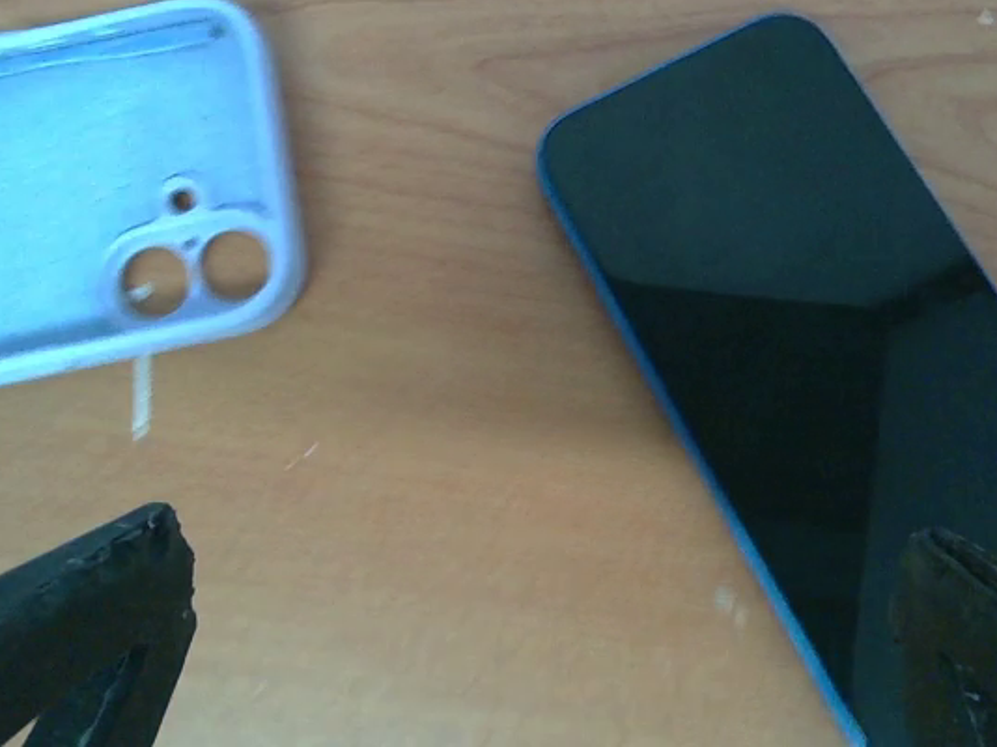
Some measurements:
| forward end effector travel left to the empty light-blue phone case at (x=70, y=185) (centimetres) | 8.4 |
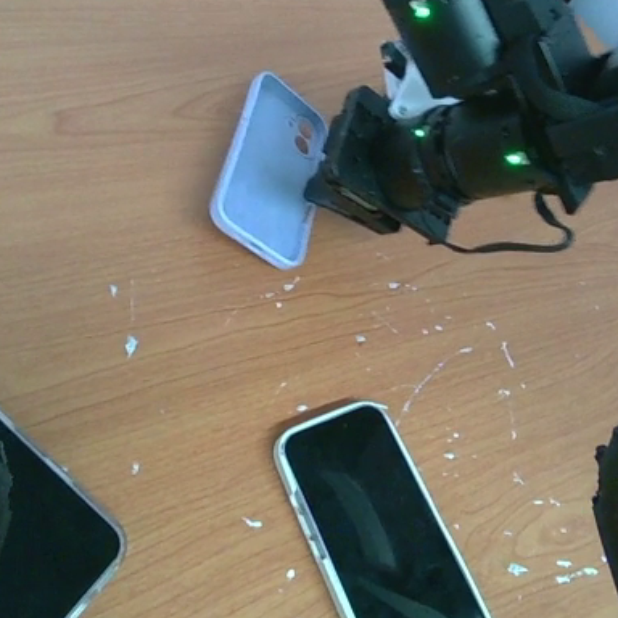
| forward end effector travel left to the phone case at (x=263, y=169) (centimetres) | 36.9 |
